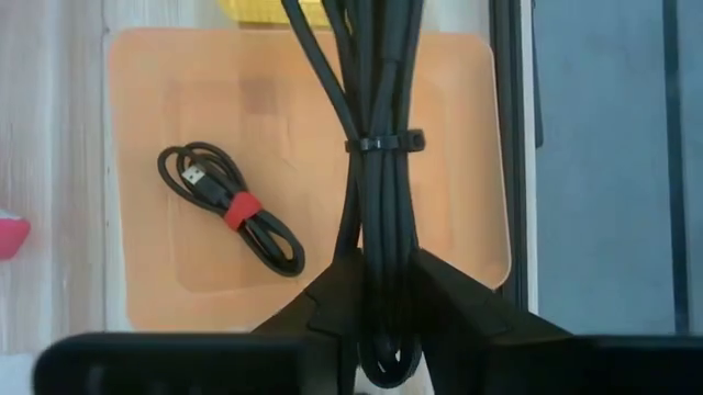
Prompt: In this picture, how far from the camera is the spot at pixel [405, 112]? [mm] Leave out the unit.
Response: 98

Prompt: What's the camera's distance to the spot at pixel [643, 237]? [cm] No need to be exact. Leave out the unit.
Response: 140

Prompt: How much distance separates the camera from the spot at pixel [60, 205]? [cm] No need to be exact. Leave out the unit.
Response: 26

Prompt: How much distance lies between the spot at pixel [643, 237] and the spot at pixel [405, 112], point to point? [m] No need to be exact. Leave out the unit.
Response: 1.73

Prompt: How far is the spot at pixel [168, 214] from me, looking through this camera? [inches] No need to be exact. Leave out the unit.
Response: 11

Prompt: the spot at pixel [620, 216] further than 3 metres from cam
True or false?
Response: false

